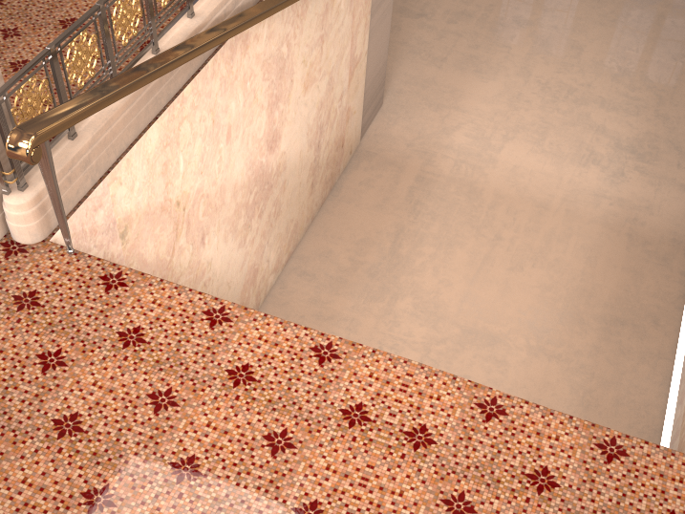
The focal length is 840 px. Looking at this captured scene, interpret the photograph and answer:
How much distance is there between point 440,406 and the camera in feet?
12.5

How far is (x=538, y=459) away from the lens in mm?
3632

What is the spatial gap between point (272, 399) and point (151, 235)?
2095mm

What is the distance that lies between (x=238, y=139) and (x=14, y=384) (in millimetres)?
3102

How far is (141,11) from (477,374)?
4356mm

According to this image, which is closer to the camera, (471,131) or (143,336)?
(143,336)

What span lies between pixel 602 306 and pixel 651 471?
493 cm

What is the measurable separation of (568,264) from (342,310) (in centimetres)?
248

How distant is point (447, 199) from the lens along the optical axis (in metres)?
9.36

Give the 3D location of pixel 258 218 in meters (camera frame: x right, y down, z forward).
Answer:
(-0.72, -0.32, 7.36)

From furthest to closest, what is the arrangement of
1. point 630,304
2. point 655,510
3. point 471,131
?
1. point 471,131
2. point 630,304
3. point 655,510

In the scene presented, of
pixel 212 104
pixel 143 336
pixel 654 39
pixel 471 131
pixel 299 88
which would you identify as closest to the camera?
pixel 143 336

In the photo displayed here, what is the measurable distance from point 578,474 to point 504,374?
4132 millimetres

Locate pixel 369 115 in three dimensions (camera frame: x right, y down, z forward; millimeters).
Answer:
(316, -1625, 10020)

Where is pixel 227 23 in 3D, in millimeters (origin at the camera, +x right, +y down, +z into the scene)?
(-702, -1424, 5433)

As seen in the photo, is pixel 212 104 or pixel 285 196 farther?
pixel 285 196

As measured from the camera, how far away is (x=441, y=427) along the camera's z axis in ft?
12.2

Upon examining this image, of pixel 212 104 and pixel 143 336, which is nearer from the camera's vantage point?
pixel 143 336

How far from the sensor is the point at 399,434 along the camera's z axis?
369 centimetres

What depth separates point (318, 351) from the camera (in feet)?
13.1

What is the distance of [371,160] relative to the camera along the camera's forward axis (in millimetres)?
9747

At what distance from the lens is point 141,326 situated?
4055 millimetres

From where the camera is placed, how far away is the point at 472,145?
10.1m
